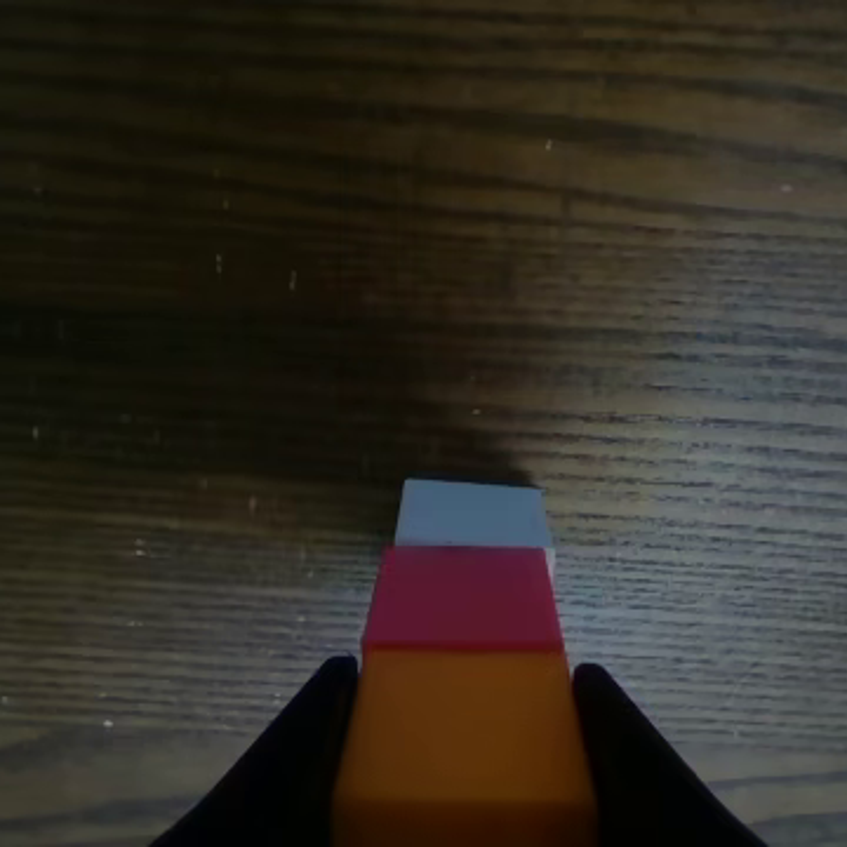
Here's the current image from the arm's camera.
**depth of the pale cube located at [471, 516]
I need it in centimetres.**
13.4

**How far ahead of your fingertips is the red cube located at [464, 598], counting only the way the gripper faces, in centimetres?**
1.5

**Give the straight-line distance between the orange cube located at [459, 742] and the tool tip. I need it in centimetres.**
1.8

